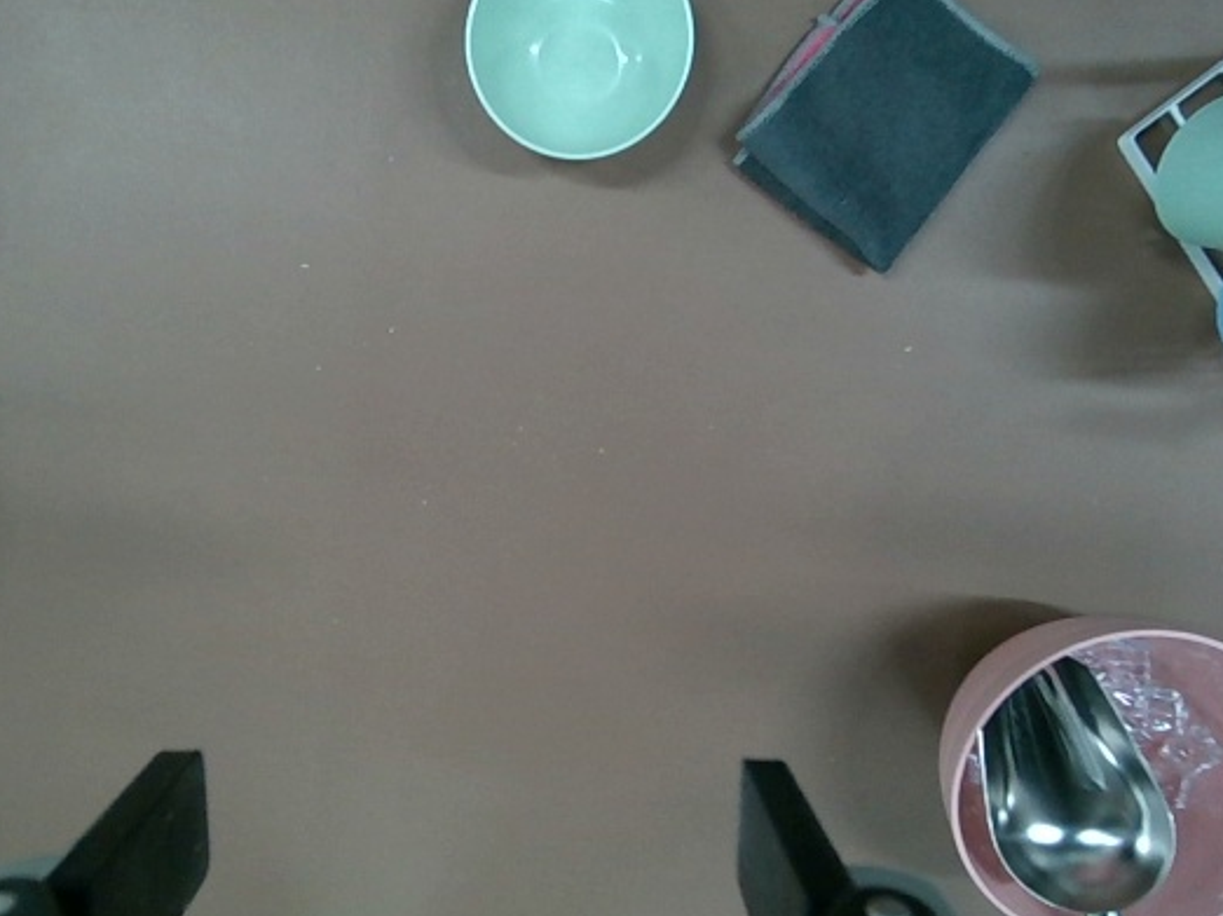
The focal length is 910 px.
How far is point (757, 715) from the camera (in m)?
0.605
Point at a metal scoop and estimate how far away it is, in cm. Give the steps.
Location: (1078, 809)
Endpoints: (999, 850), (1143, 763)
Size in the image = √((1143 - 999)² + (850 - 763)²) = 168 px
True size ≈ 9.8 cm
Depth = focal length · true size / size in the image = 910 · 9.8 / 168 = 53.1 cm
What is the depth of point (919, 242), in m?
0.542
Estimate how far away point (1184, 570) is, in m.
0.574
